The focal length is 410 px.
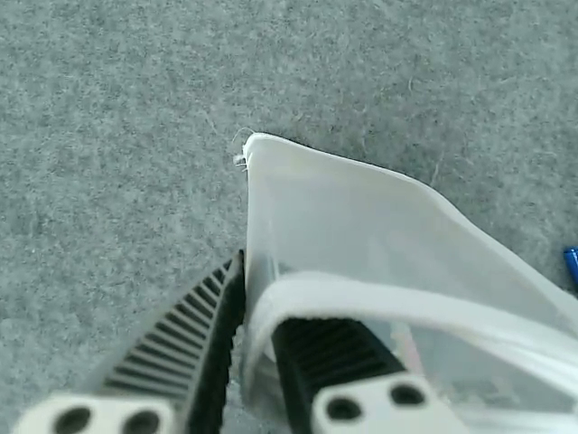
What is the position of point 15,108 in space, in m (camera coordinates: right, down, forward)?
(-0.195, -0.079, 0.291)

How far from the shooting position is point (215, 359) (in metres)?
0.09

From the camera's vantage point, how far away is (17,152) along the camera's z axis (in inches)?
11.22

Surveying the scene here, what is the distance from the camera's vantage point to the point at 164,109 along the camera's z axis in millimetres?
304

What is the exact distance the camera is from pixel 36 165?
0.934 ft

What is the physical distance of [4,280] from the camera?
0.27 m

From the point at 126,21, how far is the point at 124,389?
0.31 m

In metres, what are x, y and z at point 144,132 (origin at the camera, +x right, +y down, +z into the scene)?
(-0.106, -0.063, 0.299)

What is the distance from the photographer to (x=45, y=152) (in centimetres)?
28.7

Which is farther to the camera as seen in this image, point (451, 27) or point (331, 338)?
point (451, 27)

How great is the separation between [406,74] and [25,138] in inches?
11.49

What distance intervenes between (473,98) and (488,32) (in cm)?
6.6

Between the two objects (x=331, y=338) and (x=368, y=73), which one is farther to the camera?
(x=368, y=73)

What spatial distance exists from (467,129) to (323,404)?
31.4 cm

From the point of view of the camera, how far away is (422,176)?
0.32 metres

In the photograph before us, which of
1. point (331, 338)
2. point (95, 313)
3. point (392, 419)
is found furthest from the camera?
point (95, 313)

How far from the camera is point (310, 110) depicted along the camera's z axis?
1.043ft
